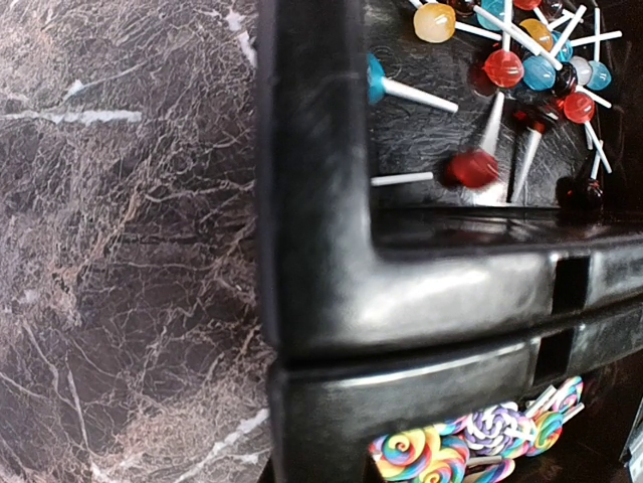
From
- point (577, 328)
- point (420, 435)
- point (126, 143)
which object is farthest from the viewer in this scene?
point (126, 143)

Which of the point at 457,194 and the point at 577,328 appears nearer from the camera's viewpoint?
the point at 577,328

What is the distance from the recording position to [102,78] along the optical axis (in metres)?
0.122

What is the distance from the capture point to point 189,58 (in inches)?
4.91

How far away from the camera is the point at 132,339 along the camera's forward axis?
13.0cm

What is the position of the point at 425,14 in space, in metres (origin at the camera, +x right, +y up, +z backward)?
(0.041, 0.083, -0.102)

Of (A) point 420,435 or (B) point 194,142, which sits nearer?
(A) point 420,435

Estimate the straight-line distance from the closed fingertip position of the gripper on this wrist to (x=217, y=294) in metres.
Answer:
0.066

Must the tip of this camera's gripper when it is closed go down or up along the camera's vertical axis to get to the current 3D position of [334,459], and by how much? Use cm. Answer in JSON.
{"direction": "up", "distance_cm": 1.8}

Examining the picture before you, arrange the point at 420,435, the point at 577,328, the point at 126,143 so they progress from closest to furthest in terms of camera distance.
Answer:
the point at 577,328
the point at 420,435
the point at 126,143

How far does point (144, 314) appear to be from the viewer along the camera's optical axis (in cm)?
13.0

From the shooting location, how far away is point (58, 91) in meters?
0.120

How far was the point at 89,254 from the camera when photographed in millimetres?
126

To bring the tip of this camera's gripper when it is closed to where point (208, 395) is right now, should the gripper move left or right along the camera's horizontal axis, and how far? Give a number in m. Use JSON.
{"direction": "left", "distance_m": 0.047}

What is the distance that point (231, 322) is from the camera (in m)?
0.133

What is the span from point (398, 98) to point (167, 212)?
9.7 cm

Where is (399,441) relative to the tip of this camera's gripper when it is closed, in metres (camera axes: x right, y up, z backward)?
(0.028, -0.015, -0.013)

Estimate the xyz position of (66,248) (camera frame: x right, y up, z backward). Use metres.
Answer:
(-0.108, -0.002, -0.125)

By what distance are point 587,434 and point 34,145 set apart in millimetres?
303

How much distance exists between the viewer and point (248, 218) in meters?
0.131

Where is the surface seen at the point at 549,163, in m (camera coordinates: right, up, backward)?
(0.102, 0.035, -0.122)

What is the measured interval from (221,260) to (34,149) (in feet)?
0.352

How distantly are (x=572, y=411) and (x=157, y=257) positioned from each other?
0.681ft

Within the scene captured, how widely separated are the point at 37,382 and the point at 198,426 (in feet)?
0.294

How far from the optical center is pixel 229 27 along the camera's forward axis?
12.5 centimetres

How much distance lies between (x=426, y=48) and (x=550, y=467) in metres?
0.192

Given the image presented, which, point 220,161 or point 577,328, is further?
point 220,161
